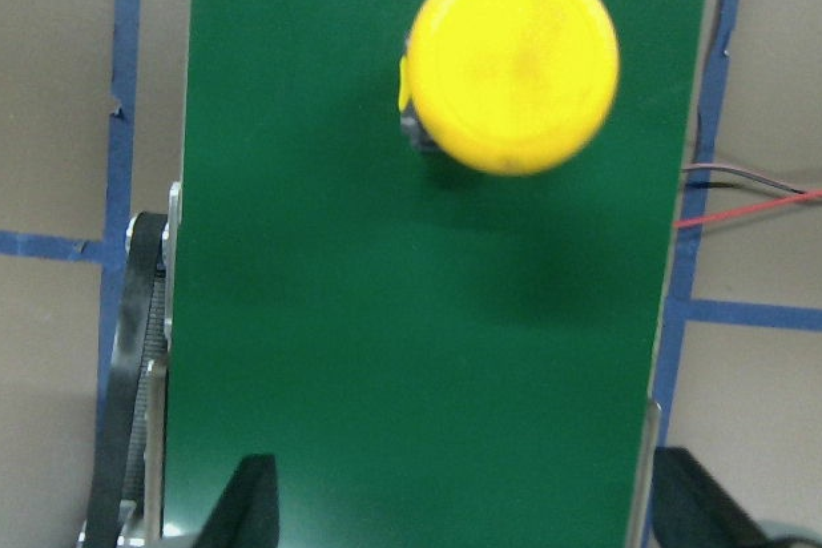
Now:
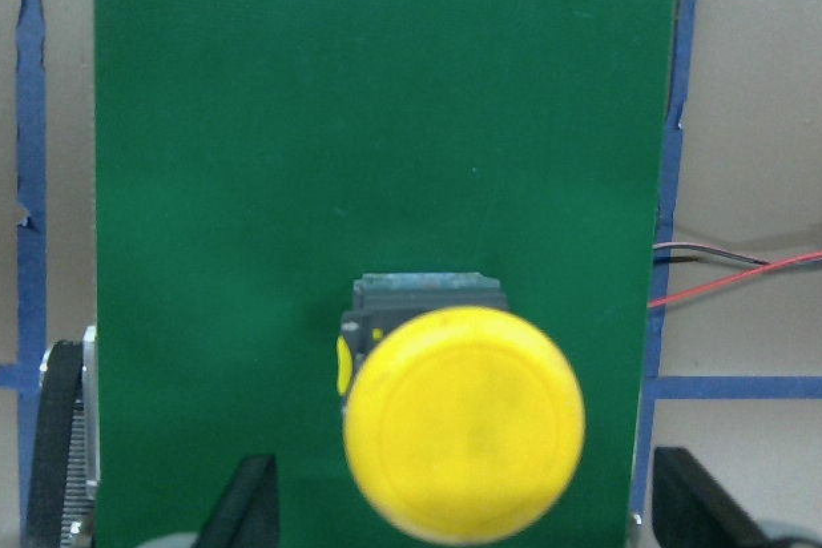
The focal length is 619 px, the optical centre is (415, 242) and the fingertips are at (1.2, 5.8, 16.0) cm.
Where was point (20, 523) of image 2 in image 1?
[98, 383]
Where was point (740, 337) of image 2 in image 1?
[774, 265]
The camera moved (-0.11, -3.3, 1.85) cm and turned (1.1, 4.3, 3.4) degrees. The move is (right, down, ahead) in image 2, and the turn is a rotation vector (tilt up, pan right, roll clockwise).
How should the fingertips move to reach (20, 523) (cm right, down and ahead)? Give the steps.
Match in image 1: (98, 383)
Lens distortion: small
Without the rotation = (98, 383) rotated by (-1.1, -4.3, -3.4) degrees = (45, 423)
Shift in y = 423 − 523 = -100 px
Pixels from centre = 423 − 242 = 181 px
Depth = (focal length × move down − pixels from centre × move ahead) / shift = (619 × (-3.3) − 181 × 1.85) / (-100) = (-2042.7 − 334.85) / (-100) = -2377.55 / (-100) = 23.8 cm
Right of the camera = (x − centre x) × depth / focal length = (20 − 415) × 23.8 / 619 = -15.2 cm
Down from the camera = (y − centre y) × depth / focal length = (523 − 242) × 23.8 / 619 = 10.8 cm
From the fingertips = (right, down, depth) − fingertips = (-15.2, 10.8, 23.8) − (1.2, 5.8, 16.0) = (-16.4, 5.0, 7.8) cm
Would the fingertips close on that exact spot? no
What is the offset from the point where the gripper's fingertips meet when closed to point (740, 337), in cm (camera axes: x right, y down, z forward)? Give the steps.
Match in image 1: (774, 265)
Lens distortion: small
Without the rotation = (774, 265) rotated by (-1.1, -4.3, -3.4) degrees = (716, 257)
Shift in y = 257 − 337 = -80 px
Pixels from centre = 257 − 242 = 15 px
Depth = (focal length × move down − pixels from centre × move ahead) / shift = (619 × (-3.3) − 15 × 1.85) / (-80) = (-2042.7 − 27.75) / (-80) = -2070.45 / (-80) = 25.9 cm
Right of the camera = (x − centre x) × depth / focal length = (740 − 415) × 25.9 / 619 = 13.6 cm
Down from the camera = (y − centre y) × depth / focal length = (337 − 242) × 25.9 / 619 = 4.0 cm
From the fingertips = (right, down, depth) − fingertips = (13.6, 4.0, 25.9) − (1.2, 5.8, 16.0) = (12.4, -1.8, 9.9) cm
Would the fingertips close on that exact spot? no
